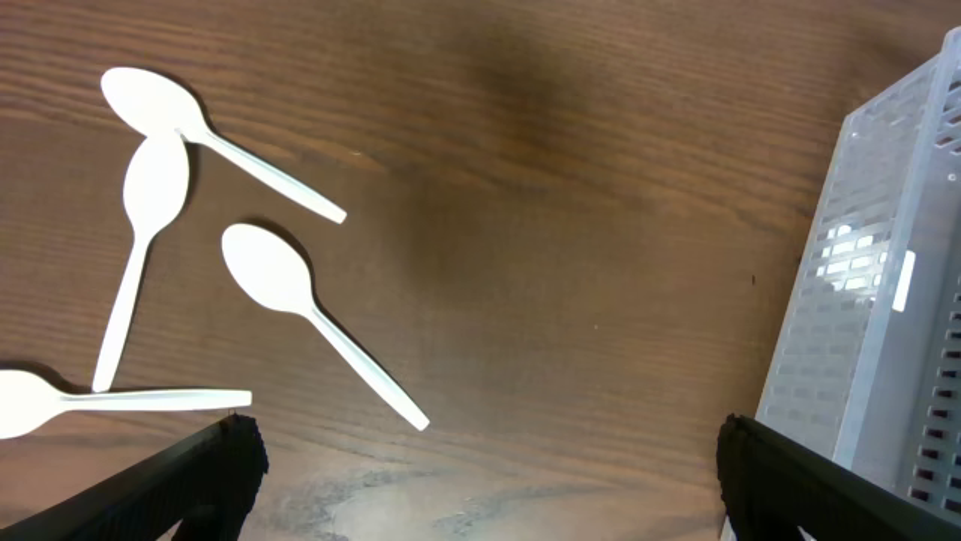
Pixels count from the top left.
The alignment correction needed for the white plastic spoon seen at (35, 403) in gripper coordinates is 25.9 centimetres to the left and 11.9 centimetres down.
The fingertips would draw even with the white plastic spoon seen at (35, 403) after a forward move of 14.5 centimetres.
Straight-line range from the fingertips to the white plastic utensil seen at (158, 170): 30.3 centimetres.
